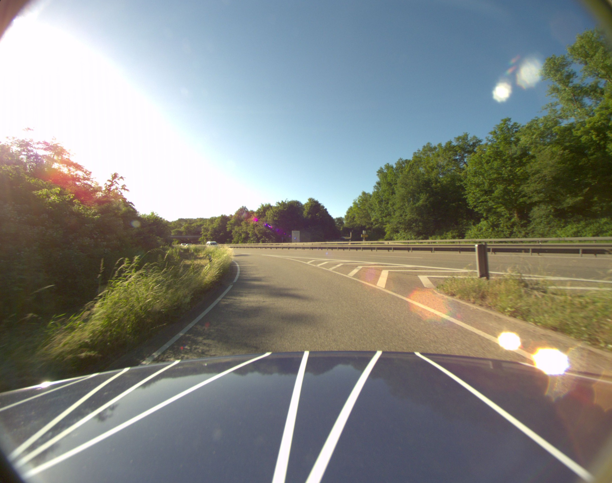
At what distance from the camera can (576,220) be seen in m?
24.2

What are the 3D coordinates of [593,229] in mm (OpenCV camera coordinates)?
(30214, -1539, 22650)

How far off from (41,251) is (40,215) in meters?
2.22

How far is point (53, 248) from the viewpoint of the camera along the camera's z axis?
665cm

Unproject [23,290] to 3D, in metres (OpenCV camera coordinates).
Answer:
(-6.25, 1.02, 4.74)

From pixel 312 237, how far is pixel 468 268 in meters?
52.4

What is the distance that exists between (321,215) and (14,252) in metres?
64.4

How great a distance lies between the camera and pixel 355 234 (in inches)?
3126

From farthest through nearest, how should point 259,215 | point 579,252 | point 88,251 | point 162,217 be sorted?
point 259,215
point 162,217
point 579,252
point 88,251

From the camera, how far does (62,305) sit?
5.64 meters

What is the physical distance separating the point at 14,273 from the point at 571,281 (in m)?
15.0

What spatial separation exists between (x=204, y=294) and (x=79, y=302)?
3.35m

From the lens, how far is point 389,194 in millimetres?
47804

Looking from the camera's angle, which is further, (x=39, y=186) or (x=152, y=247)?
(x=152, y=247)

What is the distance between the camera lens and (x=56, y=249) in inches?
271

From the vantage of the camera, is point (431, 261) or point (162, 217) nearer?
point (431, 261)

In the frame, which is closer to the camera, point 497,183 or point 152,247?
point 152,247

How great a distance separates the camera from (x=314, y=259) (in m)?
17.5

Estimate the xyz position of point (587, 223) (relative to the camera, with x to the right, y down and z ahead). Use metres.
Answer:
(30.46, -2.25, 23.39)

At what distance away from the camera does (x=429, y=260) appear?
13.2 meters

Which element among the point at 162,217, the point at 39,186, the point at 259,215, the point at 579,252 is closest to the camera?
the point at 39,186

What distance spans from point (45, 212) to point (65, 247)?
1640mm

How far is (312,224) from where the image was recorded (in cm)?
7032
